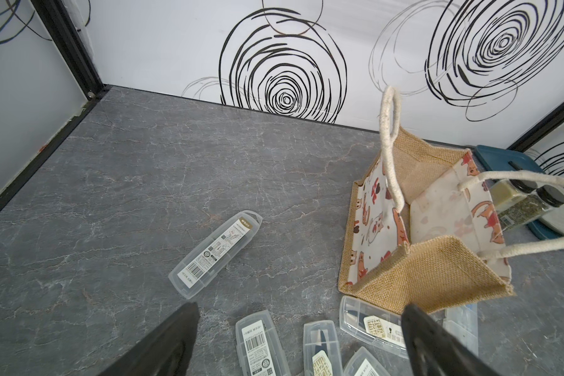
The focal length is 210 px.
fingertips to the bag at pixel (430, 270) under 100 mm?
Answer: no
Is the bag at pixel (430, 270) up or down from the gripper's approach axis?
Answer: down
